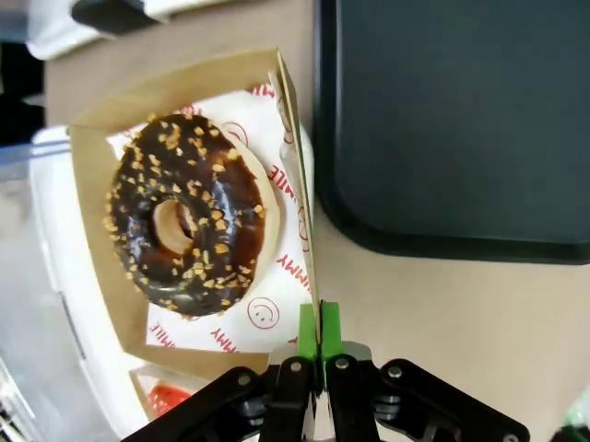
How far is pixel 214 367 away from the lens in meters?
0.178

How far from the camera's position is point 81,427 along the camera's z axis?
0.347m

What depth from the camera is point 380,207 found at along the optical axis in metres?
0.236

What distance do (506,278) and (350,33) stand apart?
221 mm

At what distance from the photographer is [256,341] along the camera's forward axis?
176 mm

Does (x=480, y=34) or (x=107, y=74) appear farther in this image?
(x=107, y=74)

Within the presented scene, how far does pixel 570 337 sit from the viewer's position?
0.227 meters

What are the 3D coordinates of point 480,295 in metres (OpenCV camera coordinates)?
(0.151, 0.056, 0.239)

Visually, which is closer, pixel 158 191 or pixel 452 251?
pixel 158 191

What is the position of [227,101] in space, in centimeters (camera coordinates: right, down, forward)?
(-3.2, -5.9, 14.9)

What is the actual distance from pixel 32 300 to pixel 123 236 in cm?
26.7

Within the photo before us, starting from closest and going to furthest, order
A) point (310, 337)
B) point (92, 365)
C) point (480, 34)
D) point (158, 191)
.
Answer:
point (310, 337), point (158, 191), point (480, 34), point (92, 365)

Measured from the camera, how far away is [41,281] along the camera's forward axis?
0.991 feet

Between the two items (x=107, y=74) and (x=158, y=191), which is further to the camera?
(x=107, y=74)

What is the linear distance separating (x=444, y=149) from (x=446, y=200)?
0.037m

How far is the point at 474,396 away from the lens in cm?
26.7

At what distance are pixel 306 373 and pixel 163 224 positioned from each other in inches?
3.96

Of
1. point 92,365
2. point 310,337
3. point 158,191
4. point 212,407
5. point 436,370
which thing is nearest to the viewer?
point 212,407

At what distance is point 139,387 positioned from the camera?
1.077 feet

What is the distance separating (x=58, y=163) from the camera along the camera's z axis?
0.291 meters

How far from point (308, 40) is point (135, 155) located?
15.1 cm

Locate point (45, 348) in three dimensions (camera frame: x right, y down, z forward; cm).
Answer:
(-29.7, 14.6, 30.0)

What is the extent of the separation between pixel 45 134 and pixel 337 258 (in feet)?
1.023
